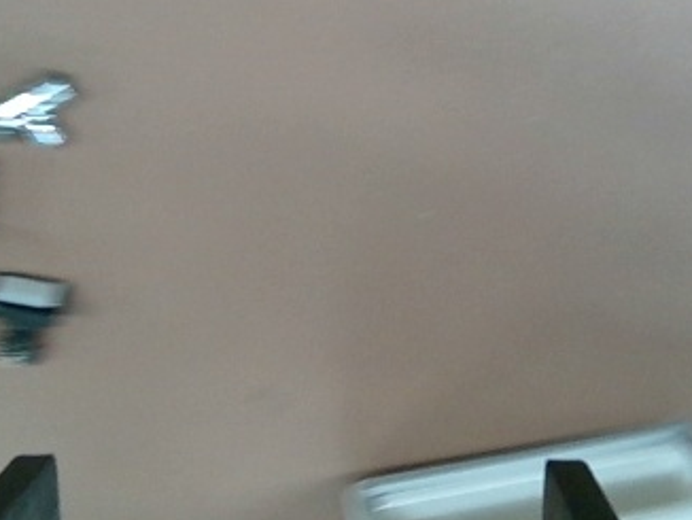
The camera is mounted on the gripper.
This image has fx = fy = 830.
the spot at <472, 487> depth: 25.8 inches.
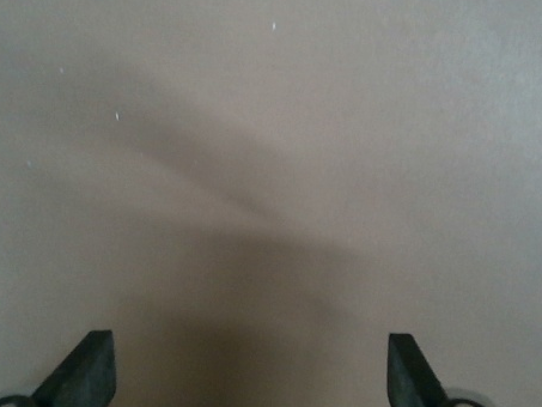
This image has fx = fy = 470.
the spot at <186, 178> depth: 10.3 inches.
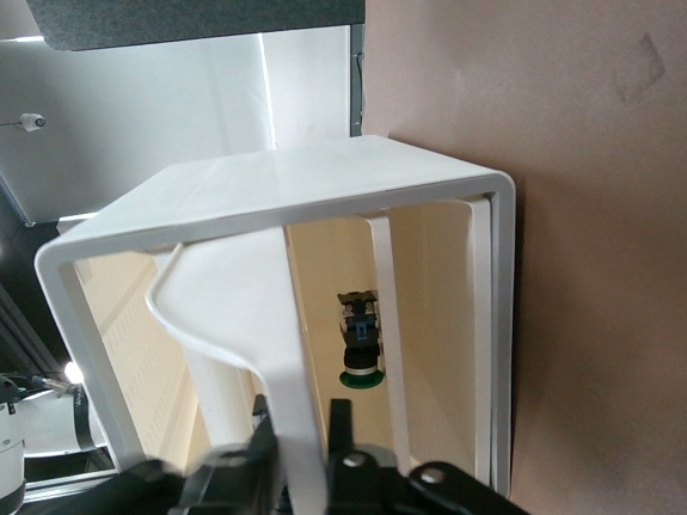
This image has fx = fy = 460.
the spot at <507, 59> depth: 11.6 inches.
